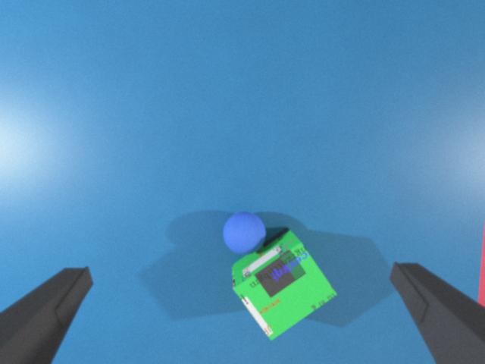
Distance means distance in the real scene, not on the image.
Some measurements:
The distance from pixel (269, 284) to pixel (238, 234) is 5 cm.
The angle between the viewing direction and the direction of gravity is 6°.
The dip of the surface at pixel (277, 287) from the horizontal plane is 0°.
